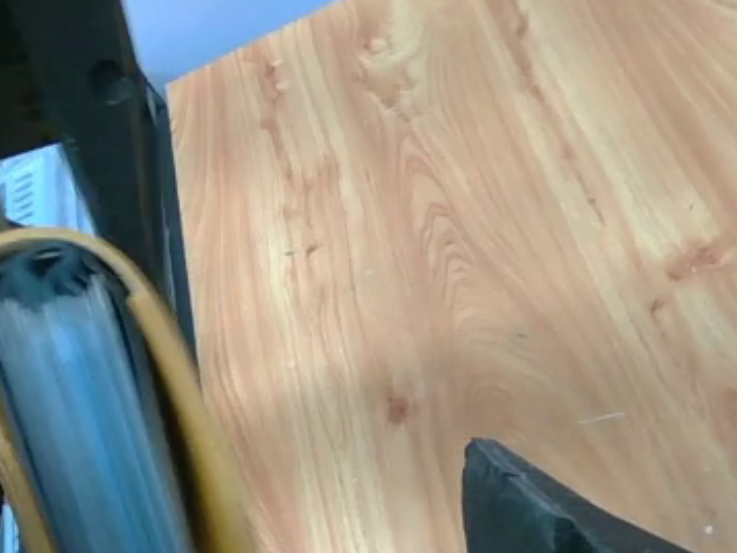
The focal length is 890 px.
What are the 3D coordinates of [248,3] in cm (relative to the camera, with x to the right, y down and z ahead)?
(-9.5, -21.3, 70.5)

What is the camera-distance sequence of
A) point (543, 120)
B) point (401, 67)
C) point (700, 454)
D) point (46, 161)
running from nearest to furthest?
point (700, 454), point (543, 120), point (401, 67), point (46, 161)

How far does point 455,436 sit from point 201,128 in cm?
32.5

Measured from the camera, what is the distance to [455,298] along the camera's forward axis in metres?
0.507

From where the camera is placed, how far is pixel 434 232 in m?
0.536

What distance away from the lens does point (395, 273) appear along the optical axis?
53.0 centimetres

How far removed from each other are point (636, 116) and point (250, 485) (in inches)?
11.89

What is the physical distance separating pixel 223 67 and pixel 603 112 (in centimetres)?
29.7

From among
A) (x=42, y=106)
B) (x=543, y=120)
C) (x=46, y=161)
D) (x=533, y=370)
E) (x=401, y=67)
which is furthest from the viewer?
(x=46, y=161)

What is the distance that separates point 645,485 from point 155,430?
33.0 cm

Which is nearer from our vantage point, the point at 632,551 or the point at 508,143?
the point at 632,551

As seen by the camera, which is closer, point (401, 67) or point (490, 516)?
point (490, 516)

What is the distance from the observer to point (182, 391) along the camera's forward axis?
0.139m

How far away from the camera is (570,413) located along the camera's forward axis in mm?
448

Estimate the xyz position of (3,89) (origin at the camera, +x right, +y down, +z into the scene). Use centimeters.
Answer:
(-7.7, -3.9, 18.2)

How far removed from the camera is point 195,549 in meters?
0.145

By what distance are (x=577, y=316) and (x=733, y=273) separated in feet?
0.251

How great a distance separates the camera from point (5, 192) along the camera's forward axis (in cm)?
70.5

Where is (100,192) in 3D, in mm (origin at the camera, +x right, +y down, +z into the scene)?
(-60, -19, 194)

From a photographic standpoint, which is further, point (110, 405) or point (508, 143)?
point (508, 143)

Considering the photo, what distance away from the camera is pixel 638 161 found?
51.4 cm

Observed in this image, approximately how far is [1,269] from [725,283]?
0.399 metres

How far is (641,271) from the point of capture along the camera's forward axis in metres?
0.477
